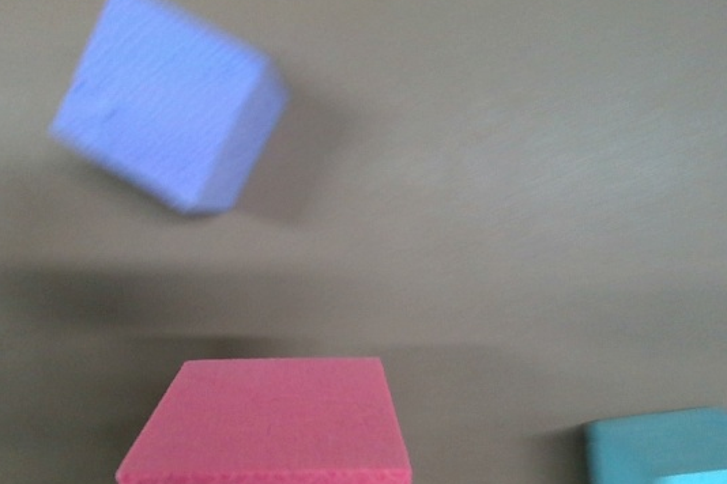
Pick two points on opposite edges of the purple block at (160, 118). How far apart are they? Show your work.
Real size ≈ 5.9 cm
Edges: (128, 178), (211, 27)
Size in the image = √((211 − 128)² + (178 − 27)²) = 172 px
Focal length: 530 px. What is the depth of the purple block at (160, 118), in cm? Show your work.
Depth = focal length × real size ÷ size in the image = 530 × 5.9 ÷ 172 = 18.2 cm
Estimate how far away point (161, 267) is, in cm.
25.9
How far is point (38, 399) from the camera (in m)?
0.272
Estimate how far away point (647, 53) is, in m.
0.232
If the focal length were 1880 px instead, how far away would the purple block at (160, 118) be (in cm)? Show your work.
Depth = focal length × real size ÷ size in the image = 1880 × 5.9 ÷ 172 = 64.5 cm
